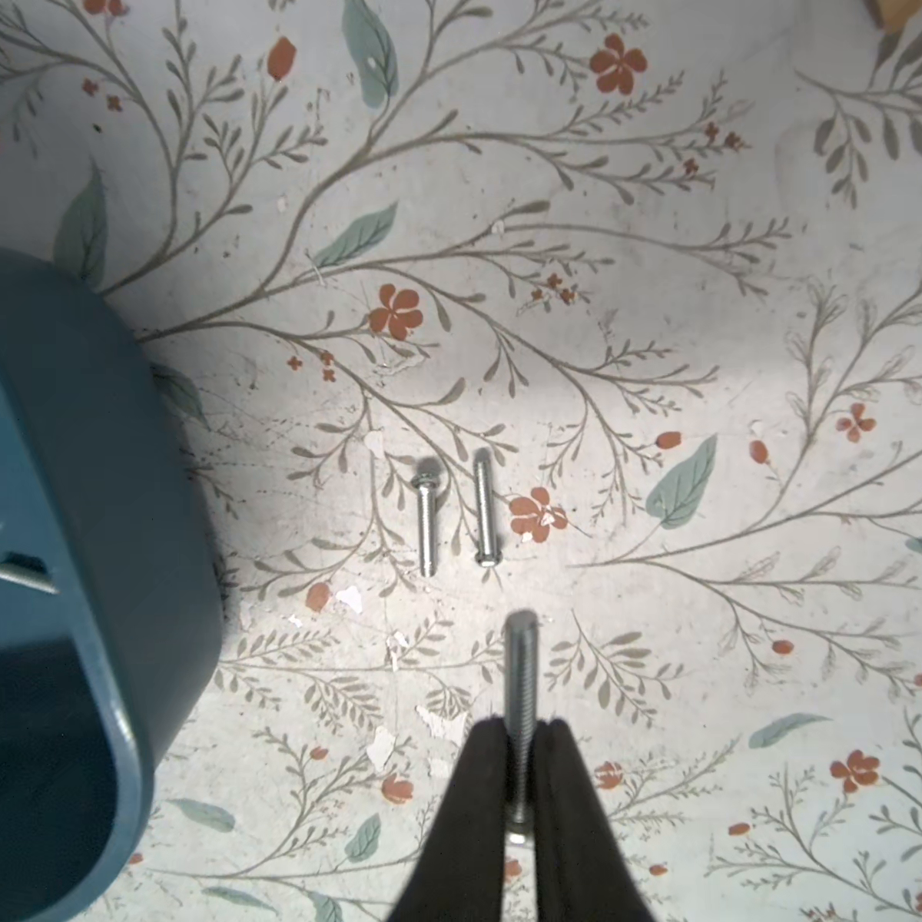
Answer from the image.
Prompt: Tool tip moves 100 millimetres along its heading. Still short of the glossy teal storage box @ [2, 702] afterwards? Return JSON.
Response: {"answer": false}

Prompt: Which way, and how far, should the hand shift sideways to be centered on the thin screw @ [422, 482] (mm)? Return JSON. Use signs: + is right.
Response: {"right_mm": -34}

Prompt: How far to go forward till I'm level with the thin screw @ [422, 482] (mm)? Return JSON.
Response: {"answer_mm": 81}

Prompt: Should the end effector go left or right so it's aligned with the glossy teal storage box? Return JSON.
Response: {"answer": "left"}

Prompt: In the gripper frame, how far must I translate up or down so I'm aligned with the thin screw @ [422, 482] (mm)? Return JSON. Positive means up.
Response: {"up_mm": 6}

